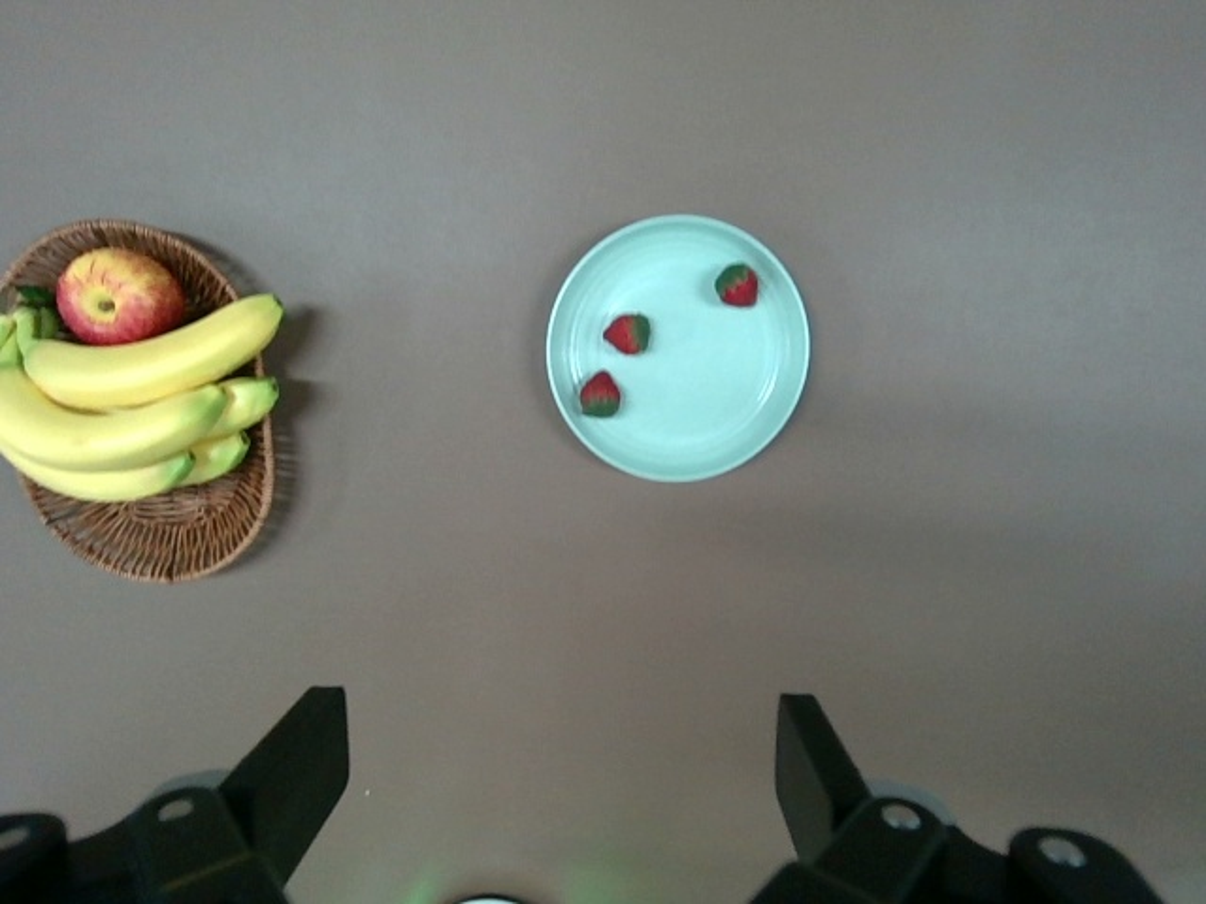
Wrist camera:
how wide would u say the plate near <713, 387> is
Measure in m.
0.198

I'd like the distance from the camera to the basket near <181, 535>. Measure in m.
0.600

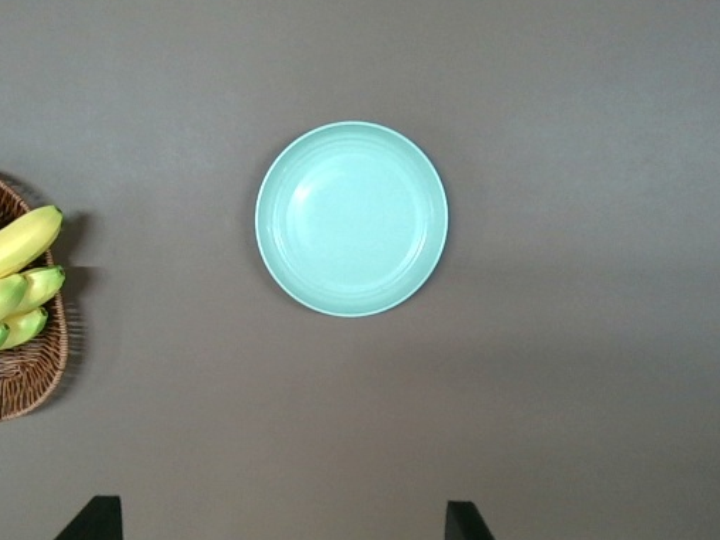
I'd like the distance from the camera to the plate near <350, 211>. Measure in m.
0.588

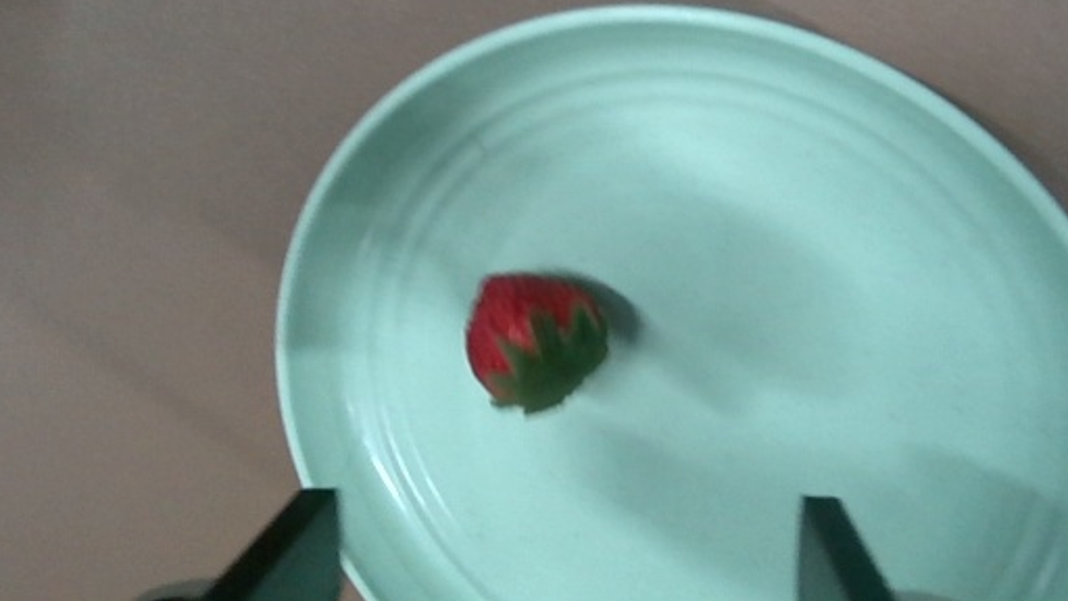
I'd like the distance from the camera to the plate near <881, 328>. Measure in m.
0.179

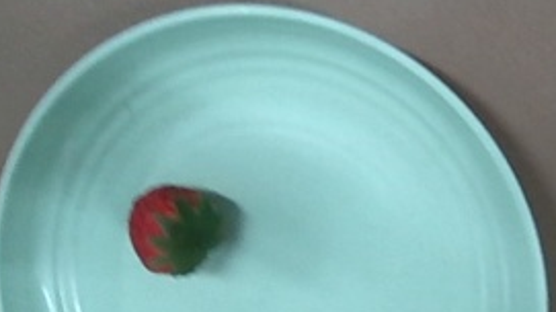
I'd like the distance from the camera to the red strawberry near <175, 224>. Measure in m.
0.266

